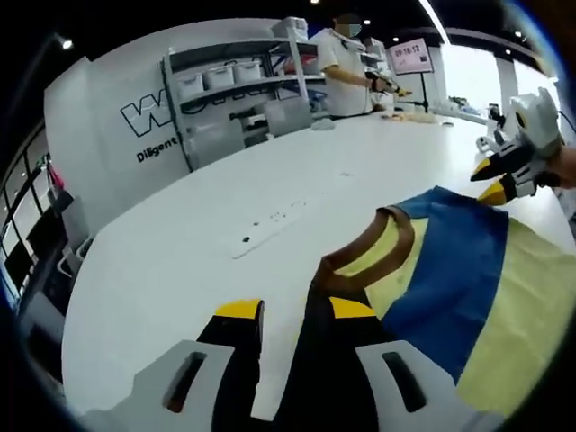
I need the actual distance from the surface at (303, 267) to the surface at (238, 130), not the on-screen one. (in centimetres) Approximately 168.1 cm
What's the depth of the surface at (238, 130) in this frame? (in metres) Approximately 1.566 m
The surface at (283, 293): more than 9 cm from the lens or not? Yes
